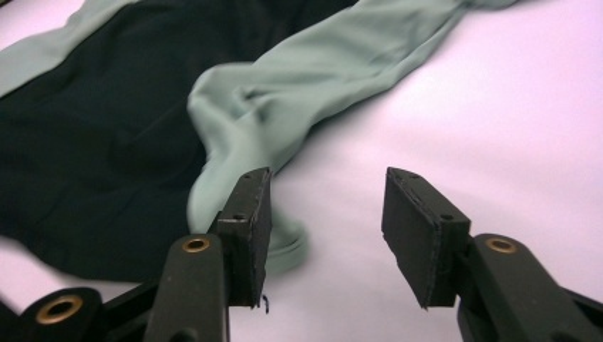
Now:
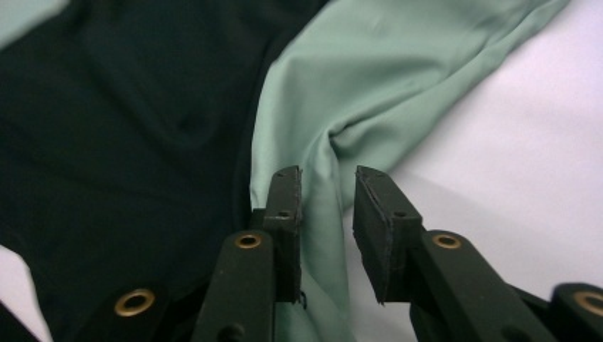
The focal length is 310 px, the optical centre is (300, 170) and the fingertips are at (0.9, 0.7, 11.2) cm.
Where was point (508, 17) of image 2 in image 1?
[392, 55]
